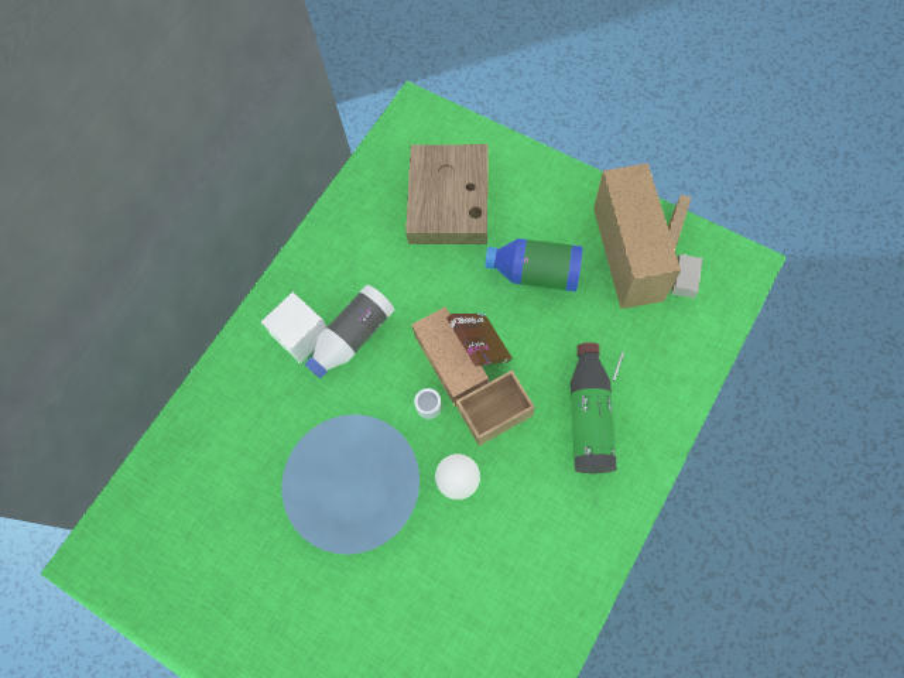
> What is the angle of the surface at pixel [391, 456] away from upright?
71 deg
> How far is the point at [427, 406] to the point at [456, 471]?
0.119 m
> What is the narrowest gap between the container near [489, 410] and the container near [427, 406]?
0.021 m
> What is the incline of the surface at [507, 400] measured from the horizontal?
0 deg
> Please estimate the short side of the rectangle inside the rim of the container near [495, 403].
0.051 m
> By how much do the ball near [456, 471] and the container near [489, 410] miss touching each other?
0.024 m
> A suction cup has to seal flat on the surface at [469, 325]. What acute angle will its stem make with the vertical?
49 deg
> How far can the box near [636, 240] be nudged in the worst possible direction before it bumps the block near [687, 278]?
0.012 m
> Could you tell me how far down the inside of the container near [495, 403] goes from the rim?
0.041 m
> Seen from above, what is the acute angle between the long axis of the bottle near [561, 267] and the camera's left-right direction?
10 deg
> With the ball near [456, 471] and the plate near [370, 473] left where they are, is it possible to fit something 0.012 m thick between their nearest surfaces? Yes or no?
Yes
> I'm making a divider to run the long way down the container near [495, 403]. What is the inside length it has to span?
0.077 m
